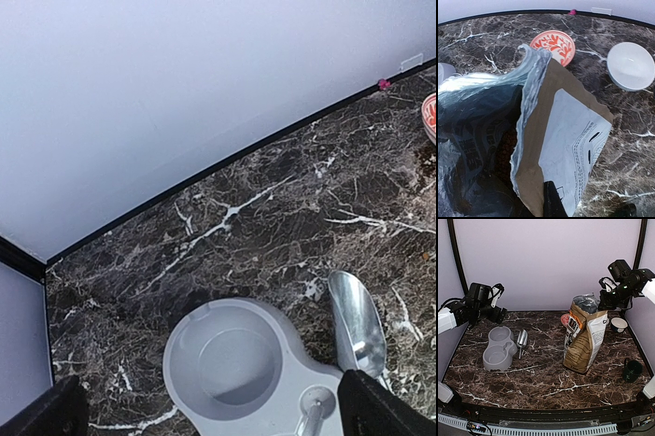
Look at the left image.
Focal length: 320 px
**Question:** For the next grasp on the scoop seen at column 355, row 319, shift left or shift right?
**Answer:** right

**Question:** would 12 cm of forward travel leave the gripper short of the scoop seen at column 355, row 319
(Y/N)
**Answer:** Y

